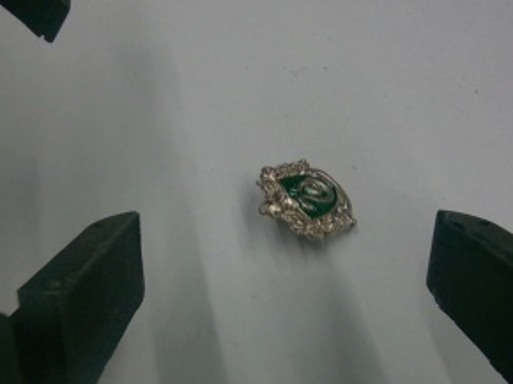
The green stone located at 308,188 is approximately 0.7 inches in width.
